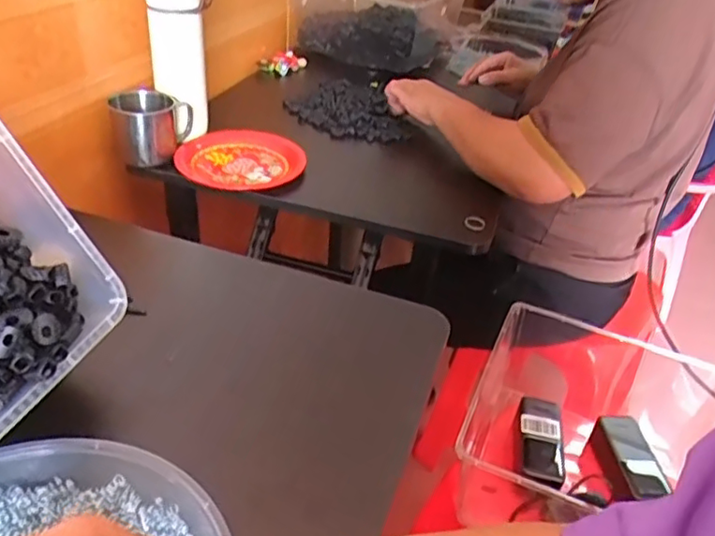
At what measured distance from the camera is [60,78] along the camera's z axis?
719mm

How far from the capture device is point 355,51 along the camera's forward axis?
4.008 ft

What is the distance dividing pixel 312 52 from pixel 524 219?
591 mm

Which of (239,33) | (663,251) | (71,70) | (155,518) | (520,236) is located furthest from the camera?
(663,251)

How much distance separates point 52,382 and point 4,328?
0.157 ft

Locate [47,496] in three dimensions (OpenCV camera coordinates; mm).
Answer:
(-199, 146, 387)

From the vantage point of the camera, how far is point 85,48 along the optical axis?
798 millimetres

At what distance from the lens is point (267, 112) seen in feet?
3.33

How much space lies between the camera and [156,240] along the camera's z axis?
640 millimetres

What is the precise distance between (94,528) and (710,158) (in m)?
1.69

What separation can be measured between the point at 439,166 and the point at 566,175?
0.655ft

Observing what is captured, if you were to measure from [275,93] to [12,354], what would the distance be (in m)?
0.77

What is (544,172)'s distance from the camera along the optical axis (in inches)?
29.70

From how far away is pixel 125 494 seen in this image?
390 millimetres

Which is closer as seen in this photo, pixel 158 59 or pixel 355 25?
pixel 158 59

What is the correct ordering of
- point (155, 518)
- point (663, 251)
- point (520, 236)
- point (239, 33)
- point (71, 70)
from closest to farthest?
point (155, 518), point (71, 70), point (520, 236), point (239, 33), point (663, 251)

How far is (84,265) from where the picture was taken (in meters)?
0.46

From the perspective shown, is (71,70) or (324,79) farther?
(324,79)

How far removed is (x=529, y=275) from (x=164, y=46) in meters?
0.62

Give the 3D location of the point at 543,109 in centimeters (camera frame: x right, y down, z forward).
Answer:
(22.6, -19.3, 73.3)

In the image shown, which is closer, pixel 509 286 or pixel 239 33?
pixel 509 286

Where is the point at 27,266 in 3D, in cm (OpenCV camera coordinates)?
(-24.1, -0.1, 44.1)

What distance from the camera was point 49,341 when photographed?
16.39 inches
